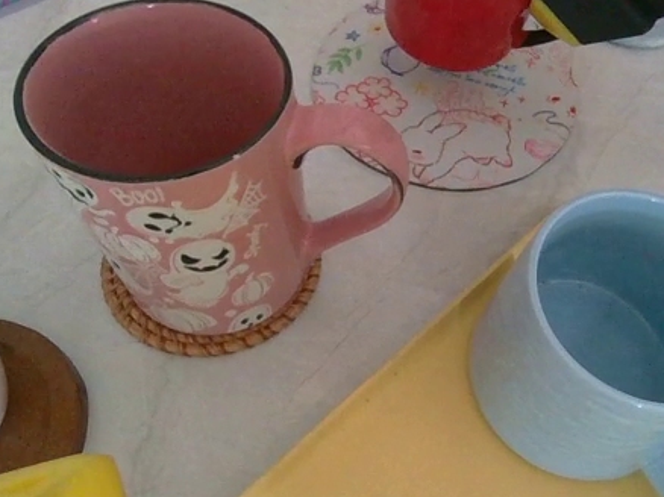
Input: If a detector's box for the blue cup @ column 622, row 337 landed squarely on the pink patterned cup @ column 159, row 112, is the box displaced to the left or right of where it belongs?
Output: Left
Input: If a scanner bar swept this photo starting at its right side, which would it pass over sooner, the pink patterned cup @ column 159, row 112 or the blue cup @ column 622, row 337?
Output: The blue cup
